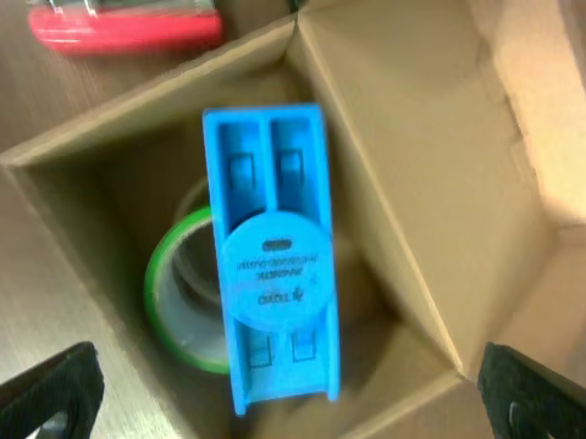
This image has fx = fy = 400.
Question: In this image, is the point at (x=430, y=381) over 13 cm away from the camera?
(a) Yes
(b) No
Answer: (a)

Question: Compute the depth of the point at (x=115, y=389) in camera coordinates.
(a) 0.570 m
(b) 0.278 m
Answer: (b)

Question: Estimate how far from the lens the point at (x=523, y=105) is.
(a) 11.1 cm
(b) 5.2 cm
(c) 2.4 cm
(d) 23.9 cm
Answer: (d)

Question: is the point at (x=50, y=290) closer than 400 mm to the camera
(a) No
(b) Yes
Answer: (b)

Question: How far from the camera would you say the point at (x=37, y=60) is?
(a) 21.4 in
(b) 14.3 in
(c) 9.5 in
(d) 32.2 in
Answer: (c)

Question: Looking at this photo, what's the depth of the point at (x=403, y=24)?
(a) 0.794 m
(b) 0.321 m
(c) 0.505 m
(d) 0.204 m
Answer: (d)

